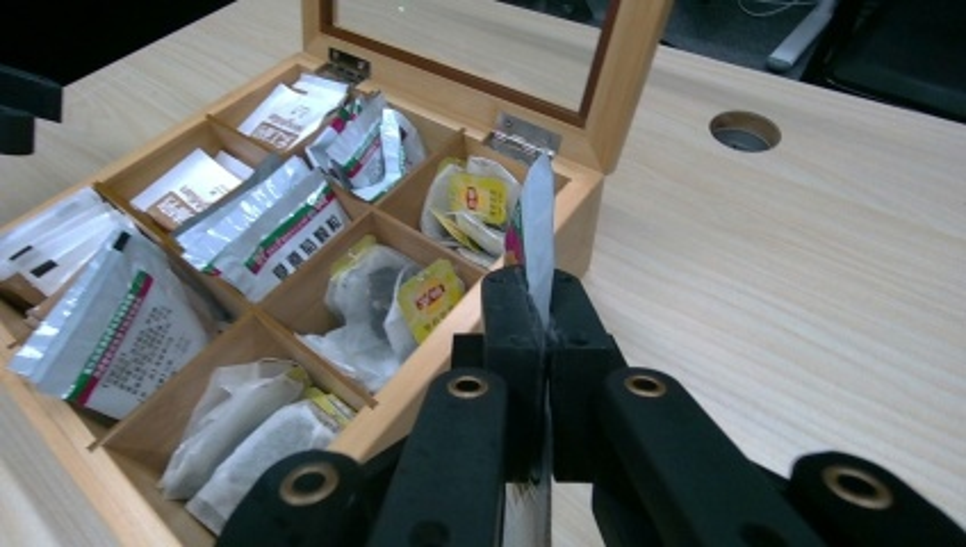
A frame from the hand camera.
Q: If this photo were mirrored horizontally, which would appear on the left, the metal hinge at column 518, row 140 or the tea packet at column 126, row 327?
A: the metal hinge
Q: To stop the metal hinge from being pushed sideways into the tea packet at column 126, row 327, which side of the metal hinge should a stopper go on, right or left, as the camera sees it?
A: left
